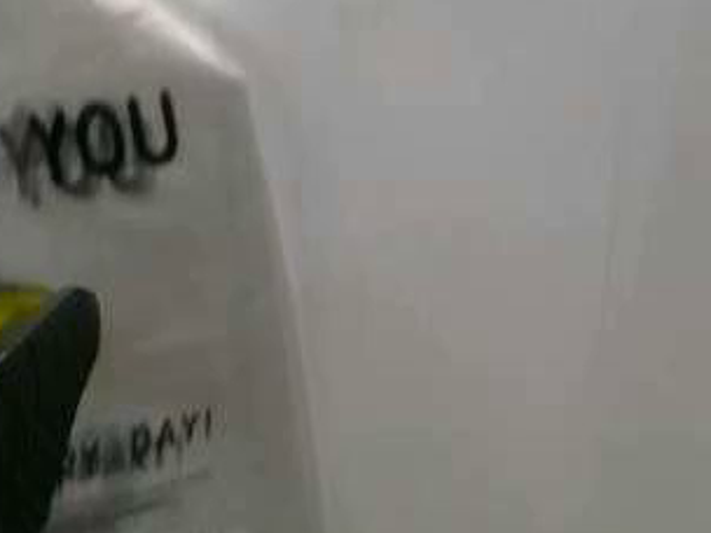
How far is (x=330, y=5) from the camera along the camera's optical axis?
417mm

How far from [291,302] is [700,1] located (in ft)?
0.886

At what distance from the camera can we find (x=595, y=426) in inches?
19.46

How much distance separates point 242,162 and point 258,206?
0.068ft

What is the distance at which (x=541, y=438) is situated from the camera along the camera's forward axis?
1.610 feet

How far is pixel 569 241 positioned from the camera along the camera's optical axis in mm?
465

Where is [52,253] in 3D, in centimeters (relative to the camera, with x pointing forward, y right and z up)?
(41.1, -16.6, 0.5)

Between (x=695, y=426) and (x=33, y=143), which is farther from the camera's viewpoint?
(x=695, y=426)

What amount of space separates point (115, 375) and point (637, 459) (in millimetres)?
336

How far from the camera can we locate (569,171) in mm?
456

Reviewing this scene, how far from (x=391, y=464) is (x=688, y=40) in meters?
0.260

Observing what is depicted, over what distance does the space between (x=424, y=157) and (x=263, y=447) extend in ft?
0.525

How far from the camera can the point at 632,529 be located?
516 millimetres

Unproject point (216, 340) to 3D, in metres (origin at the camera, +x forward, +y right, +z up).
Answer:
(0.431, -0.080, -0.032)

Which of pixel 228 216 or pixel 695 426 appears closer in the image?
pixel 228 216

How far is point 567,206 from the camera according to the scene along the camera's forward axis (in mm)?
461

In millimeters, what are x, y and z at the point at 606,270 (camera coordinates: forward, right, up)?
(473, 155, -2)

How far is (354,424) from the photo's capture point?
0.469m

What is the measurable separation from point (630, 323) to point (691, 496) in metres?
0.111

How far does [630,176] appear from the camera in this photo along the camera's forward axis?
0.463m
